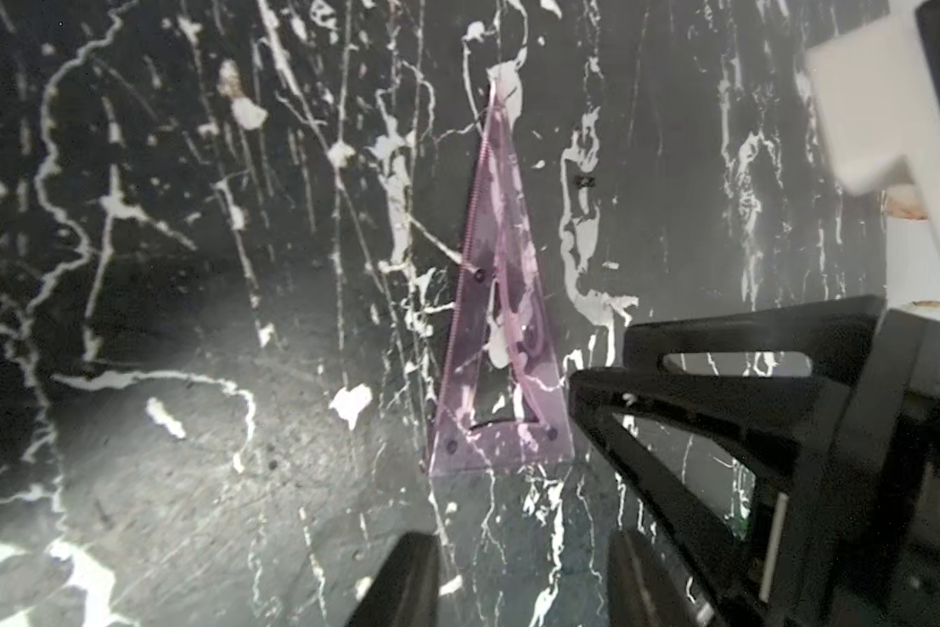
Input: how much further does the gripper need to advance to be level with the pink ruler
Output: 97 mm
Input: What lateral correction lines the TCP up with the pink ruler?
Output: left by 9 mm
